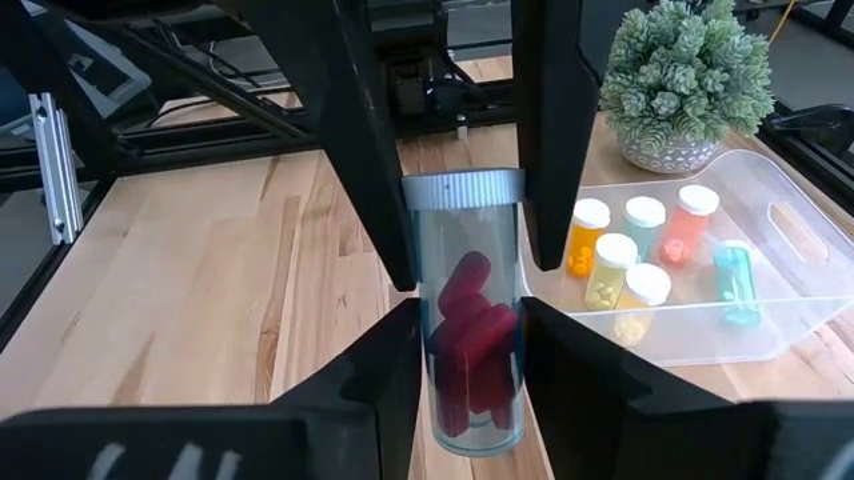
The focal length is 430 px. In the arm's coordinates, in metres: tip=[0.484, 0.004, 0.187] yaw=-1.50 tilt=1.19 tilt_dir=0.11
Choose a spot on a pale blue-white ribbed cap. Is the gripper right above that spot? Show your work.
Pale blue-white ribbed cap: pixel (467, 188)
Going straight down, the gripper lands at: (478, 312)
Error right in the picture: about -0.002 m
Error up in the picture: about 0.000 m
Picture right, in the arm's axes = (cos(yaw), sin(yaw)) = (cos(-1.50), sin(-1.50)) = (0.071, -0.997)
Picture up, in the arm's axes = (-sin(yaw), cos(yaw)) = (0.997, 0.071)
Move = error right * picture right + error up * picture up = -0.002 * (0.071, -0.997) + 0.000 * (0.997, 0.071) = (0.000, 0.002) m
Goal = tip + move = (0.484, 0.004) + (0.000, 0.002) = (0.484, 0.006) m
Length of the move = sqrt(0.000^2 + 0.002^2) = 0.002 m
Lined up (within 0.02 m)? 0.002 < 0.02, so yes
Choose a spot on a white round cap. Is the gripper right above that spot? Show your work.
White round cap: pixel (647, 279)
Going straight down, the gripper lands at: (478, 312)
Error right in the picture: about 0.109 m
Error up in the picture: about 0.111 m
Picture right, in the arm's axes = (cos(yaw), sin(yaw)) = (cos(-1.50), sin(-1.50)) = (0.071, -0.997)
Picture up, in the arm's axes = (-sin(yaw), cos(yaw)) = (0.997, 0.071)
Move = error right * picture right + error up * picture up = 0.109 * (0.071, -0.997) + 0.111 * (0.997, 0.071) = (0.118, -0.101) m
Goal = tip + move = (0.484, 0.004) + (0.118, -0.101) = (0.602, -0.097) m
Length of the move = sqrt(0.118^2 + (-0.101)^2) = 0.155 m
Lined up (within 0.02 m)? 0.155 >= 0.02, so no
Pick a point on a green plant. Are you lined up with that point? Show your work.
Green plant: pixel (686, 86)
Going straight down, the gripper lands at: (478, 312)
Error right in the picture: about 0.180 m
Error up in the picture: about 0.263 m
Picture right, in the arm's axes = (cos(yaw), sin(yaw)) = (cos(-1.50), sin(-1.50)) = (0.071, -0.997)
Picture up, in the arm's axes = (-sin(yaw), cos(yaw)) = (0.997, 0.071)
Move = error right * picture right + error up * picture up = 0.180 * (0.071, -0.997) + 0.263 * (0.997, 0.071) = (0.275, -0.161) m
Goal = tip + move = (0.484, 0.004) + (0.275, -0.161) = (0.759, -0.157) m
Length of the move = sqrt(0.275^2 + (-0.161)^2) = 0.319 m
Lined up (within 0.02 m)? 0.319 >= 0.02, so no
